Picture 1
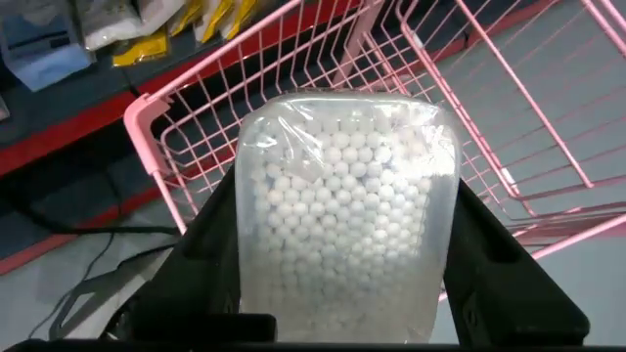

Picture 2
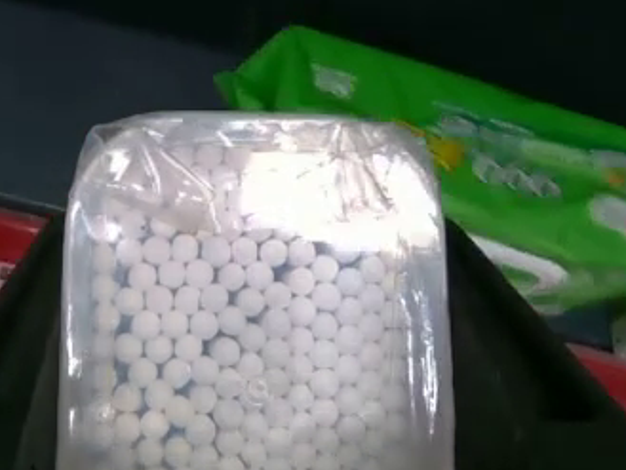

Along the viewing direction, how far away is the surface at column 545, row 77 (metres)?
0.459 m
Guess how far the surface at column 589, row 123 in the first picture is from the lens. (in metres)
1.126 m
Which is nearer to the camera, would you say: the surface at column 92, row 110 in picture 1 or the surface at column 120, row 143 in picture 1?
the surface at column 92, row 110 in picture 1
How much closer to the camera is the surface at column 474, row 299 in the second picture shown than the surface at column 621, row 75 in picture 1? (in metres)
1.033 m
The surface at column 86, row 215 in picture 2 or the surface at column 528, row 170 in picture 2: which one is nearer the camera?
the surface at column 86, row 215 in picture 2
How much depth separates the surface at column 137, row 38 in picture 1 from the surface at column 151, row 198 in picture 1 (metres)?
0.443 m
